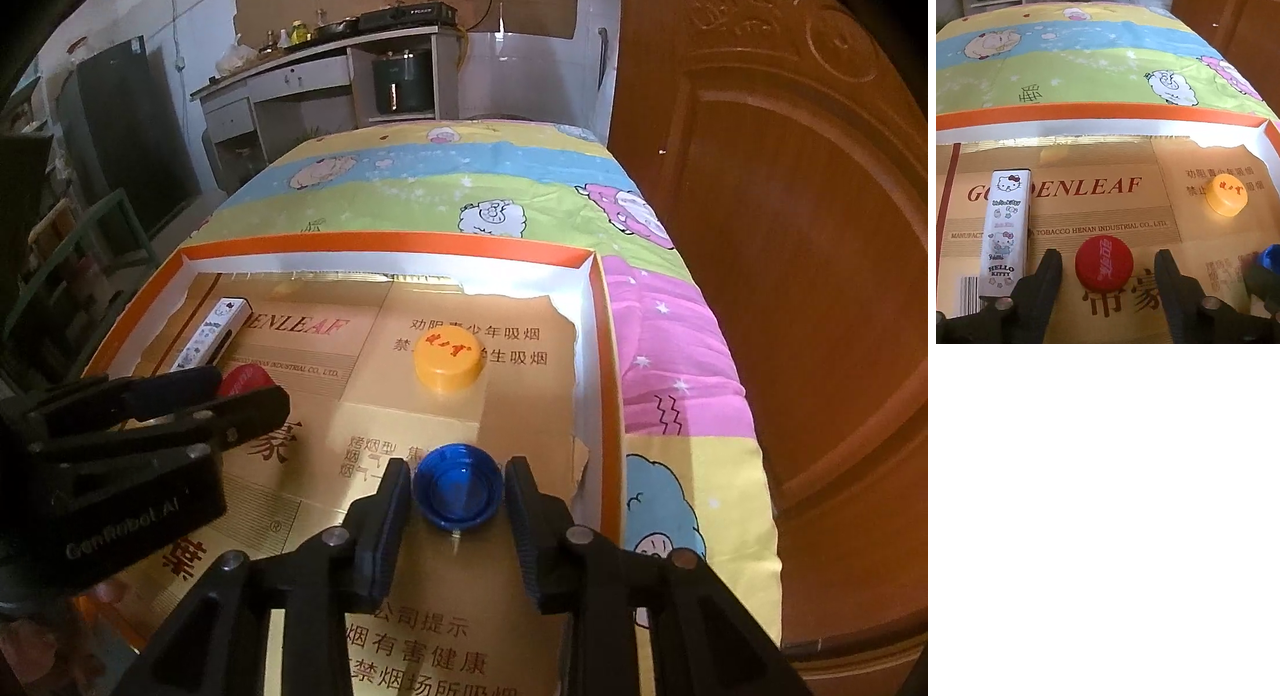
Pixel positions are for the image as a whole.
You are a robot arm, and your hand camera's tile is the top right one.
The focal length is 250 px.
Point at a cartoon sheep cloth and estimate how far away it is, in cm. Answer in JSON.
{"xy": [1074, 50], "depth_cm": 26.9}
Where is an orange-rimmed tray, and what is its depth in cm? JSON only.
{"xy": [1081, 112], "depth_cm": 16.2}
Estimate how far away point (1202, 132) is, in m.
0.19
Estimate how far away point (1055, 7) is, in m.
0.38
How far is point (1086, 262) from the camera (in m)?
0.12
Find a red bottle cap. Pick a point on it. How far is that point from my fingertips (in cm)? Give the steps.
Where the fingertips would meet: pixel (1110, 255), depth ≈ 13.1 cm
Red bottle cap: pixel (1105, 265), depth ≈ 11.8 cm
Ahead = object depth - fingertip depth = 11.8 - 13.1 = -1.3 cm
Right of the fingertips ≈ -0.2 cm
Down from the fingertips ≈ 0.2 cm
Straight-line distance = sqrt(ahead^2 + right^2 + down^2) = sqrt((-1.3)^2 + (-0.2)^2 + 0.2^2) = 1.3 cm
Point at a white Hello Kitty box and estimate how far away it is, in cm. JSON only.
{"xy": [1008, 225], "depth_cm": 12.4}
